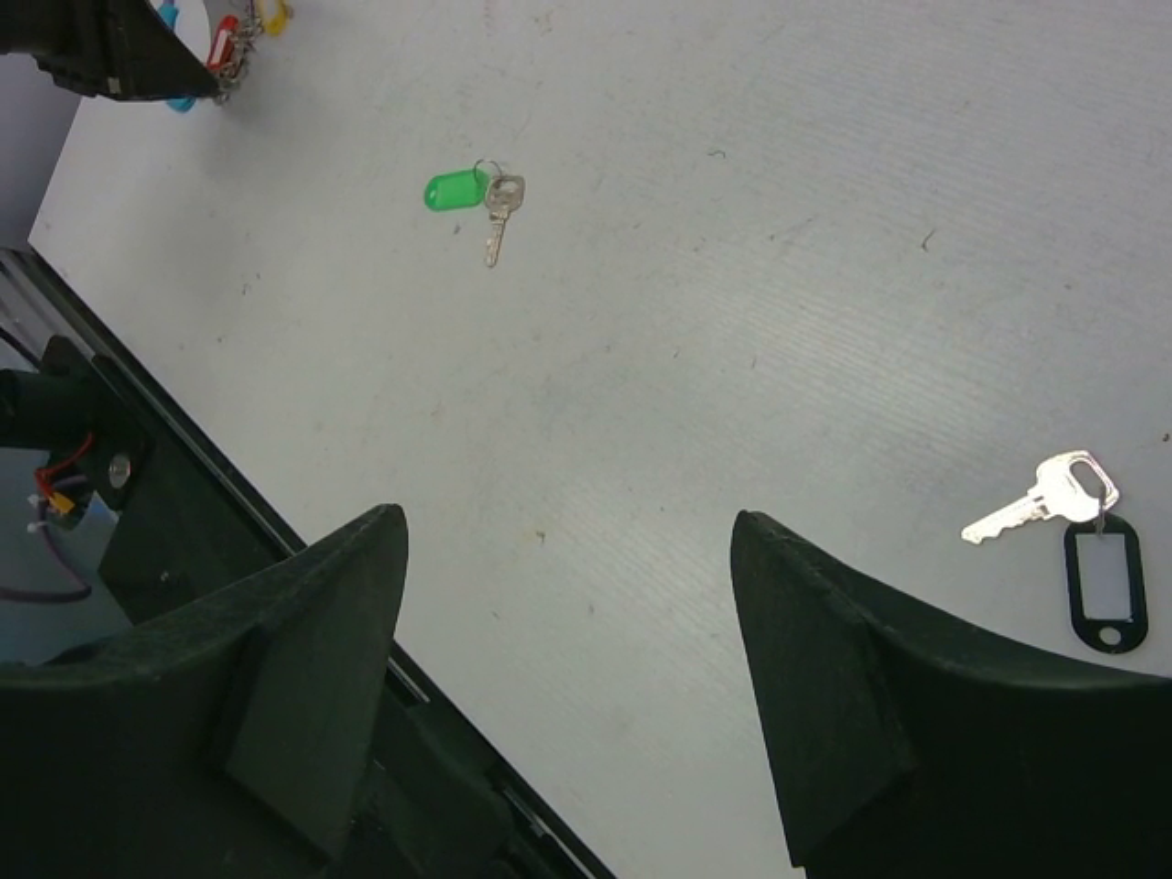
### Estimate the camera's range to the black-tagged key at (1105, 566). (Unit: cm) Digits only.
25.4

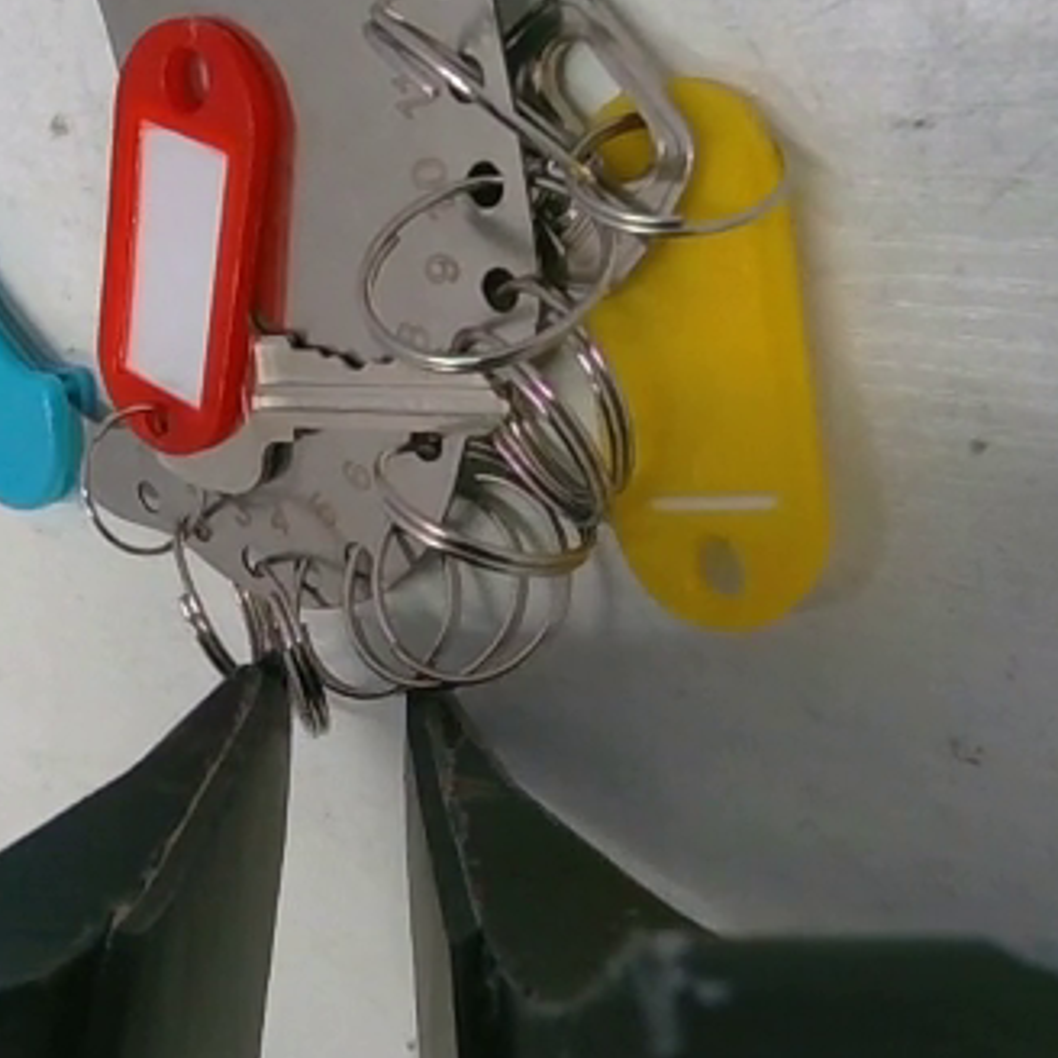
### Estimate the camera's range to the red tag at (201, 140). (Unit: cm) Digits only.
12.4

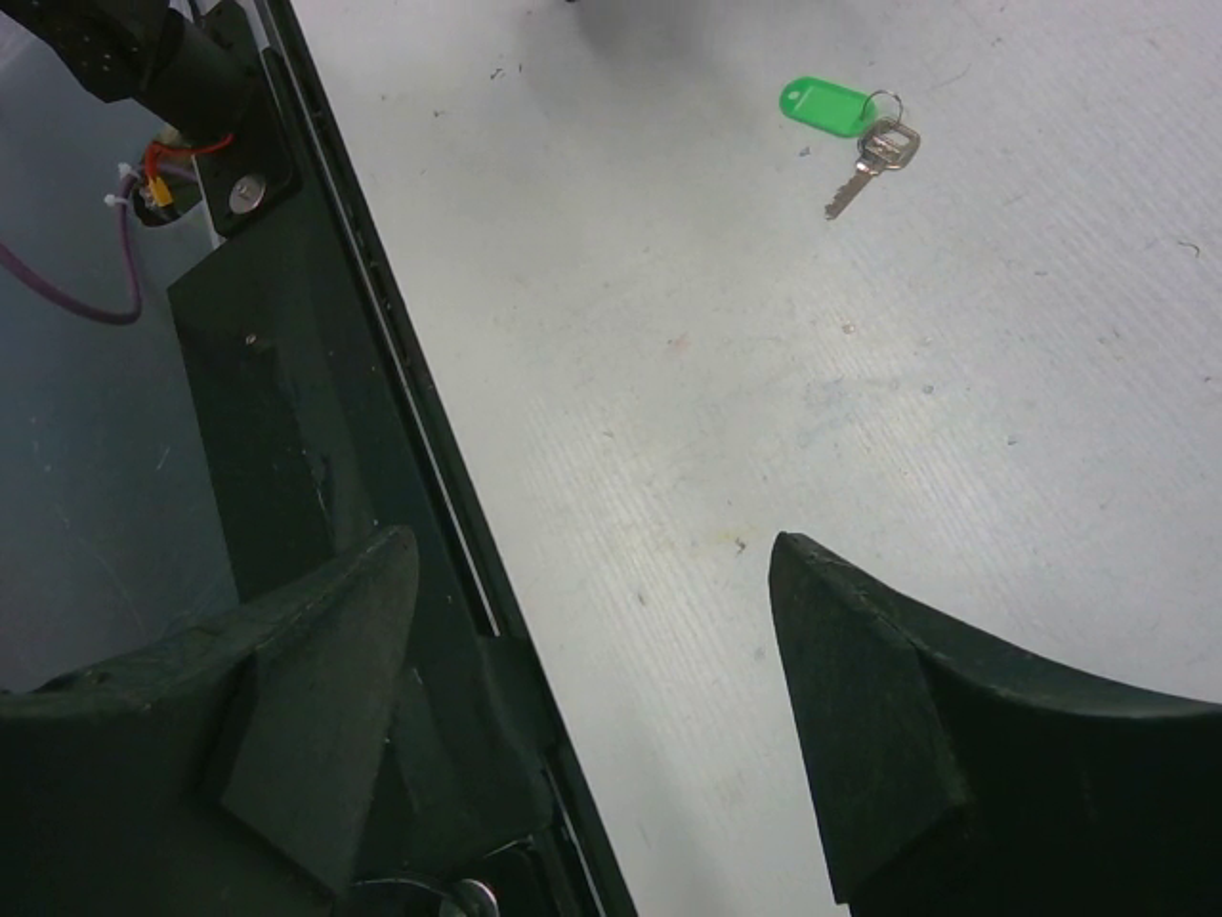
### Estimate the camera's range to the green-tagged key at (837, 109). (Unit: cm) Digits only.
35.5

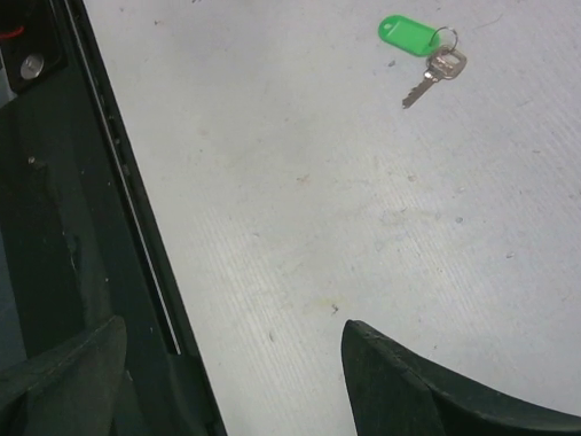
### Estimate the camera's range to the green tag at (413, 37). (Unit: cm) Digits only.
33.5

